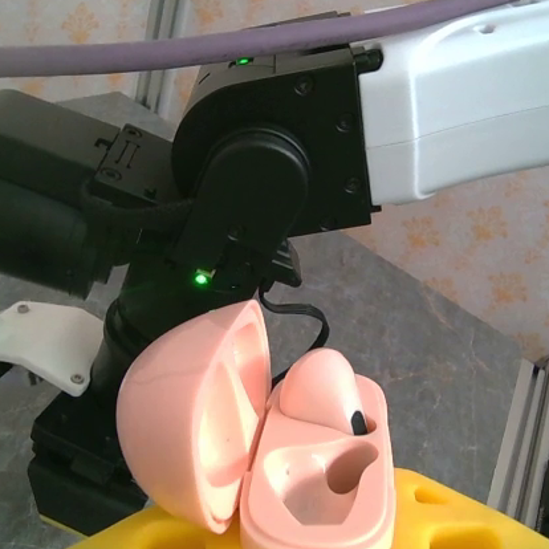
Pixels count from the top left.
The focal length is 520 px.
1. Compared with 0.01 m, is the lid wider?
A: No
B: Yes
B
2. Centring the lid horizontally in the frame: does it need to travel right or left?
A: right
B: left
A
